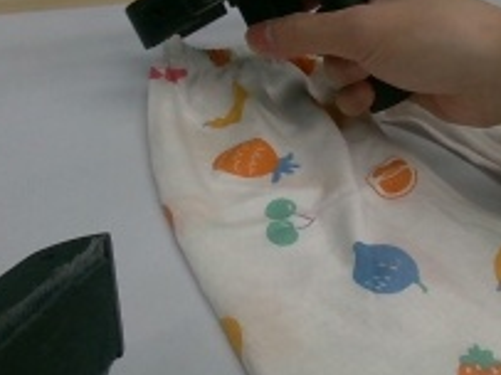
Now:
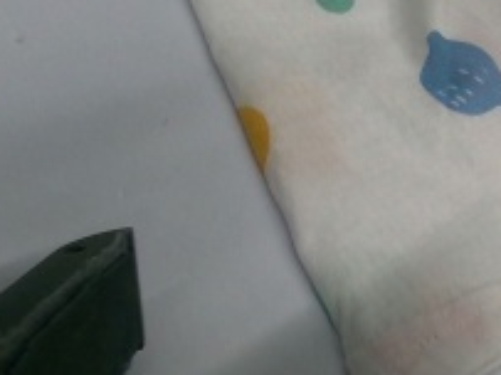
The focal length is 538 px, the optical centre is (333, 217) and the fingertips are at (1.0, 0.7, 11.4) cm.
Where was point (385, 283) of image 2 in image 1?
out of view
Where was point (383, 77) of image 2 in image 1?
[324, 280]
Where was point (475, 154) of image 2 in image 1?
[402, 320]
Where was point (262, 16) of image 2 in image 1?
[233, 257]
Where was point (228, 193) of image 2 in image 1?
out of view
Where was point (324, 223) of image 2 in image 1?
out of view
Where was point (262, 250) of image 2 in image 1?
out of view
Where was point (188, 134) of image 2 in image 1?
[186, 343]
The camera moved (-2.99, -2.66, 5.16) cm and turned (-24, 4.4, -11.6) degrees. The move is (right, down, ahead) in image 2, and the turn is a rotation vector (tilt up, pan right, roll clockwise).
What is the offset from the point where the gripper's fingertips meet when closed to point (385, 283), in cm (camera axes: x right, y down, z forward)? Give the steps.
In image 1: out of view, so can't triangulate
Estimated depth ≈ 12.6 cm
Right of the camera = (x − centre x) × depth / focal length = (385 − 333) × 12.6 / 538 = 1.2 cm
Down from the camera = (y − centre y) × depth / focal length = (283 − 217) × 12.6 / 538 = 1.5 cm
From the fingertips = (right, down, depth) − fingertips = (1.2, 1.5, 12.6) − (1.0, 0.7, 11.4) = (0.2, 0.8, 1.2) cm
If I closed now, would that point be between the fingertips? maybe
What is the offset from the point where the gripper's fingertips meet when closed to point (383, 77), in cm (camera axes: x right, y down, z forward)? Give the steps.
In image 1: (324, 280)
Lens distortion: small
With the camera's turn undone = (324, 280) rotated by (24, -4.4, 11.6) degrees = (292, 43)
Parallax in x = 292 − 383 = -91 px
Pixels from centre = 292 − 333 = -41 px
Depth = (focal length × move right − pixels from centre × move ahead) / parallax = (538 × (-2.99) − (-41) × 5.16) / (-91) = (-1608.62 − (-211.56)) / (-91) = -1397.06 / (-91) = 15.4 cm
Right of the camera = (x − centre x) × depth / focal length = (383 − 333) × 15.4 / 538 = 1.4 cm
Down from the camera = (y − centre y) × depth / focal length = (77 − 217) × 15.4 / 538 = -4.0 cm
From the fingertips = (right, down, depth) − fingertips = (1.4, -4.0, 15.4) − (1.0, 0.7, 11.4) = (0.4, -4.7, 4.0) cm
If I closed now, would that point be between the fingertips? no
